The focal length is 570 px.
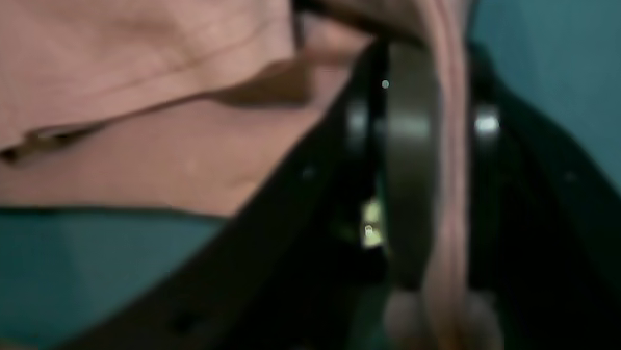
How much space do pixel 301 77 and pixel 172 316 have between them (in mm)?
82

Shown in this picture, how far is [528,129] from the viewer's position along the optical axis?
85mm

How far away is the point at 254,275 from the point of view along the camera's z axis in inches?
2.65

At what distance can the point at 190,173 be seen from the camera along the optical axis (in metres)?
0.161

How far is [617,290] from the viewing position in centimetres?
5.7

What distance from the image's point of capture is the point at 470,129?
8.7 centimetres

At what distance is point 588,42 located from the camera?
10.6 cm

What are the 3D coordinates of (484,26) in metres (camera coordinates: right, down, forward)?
(0.038, -0.032, 0.118)

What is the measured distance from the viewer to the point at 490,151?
86mm

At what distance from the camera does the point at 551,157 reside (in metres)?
0.078

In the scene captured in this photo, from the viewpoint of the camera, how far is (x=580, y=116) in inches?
4.32

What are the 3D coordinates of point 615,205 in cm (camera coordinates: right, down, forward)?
(3.9, 0.4, 6.8)

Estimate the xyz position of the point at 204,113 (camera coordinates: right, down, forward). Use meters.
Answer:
(-0.026, -0.017, 0.157)
